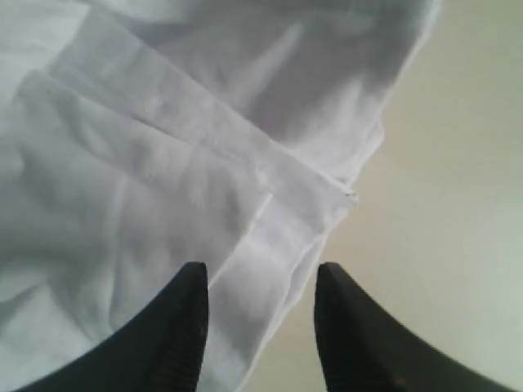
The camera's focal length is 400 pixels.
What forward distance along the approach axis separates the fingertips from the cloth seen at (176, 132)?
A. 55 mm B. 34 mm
A
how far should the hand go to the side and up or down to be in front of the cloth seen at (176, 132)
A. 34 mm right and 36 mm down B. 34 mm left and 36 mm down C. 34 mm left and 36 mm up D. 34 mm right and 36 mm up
C
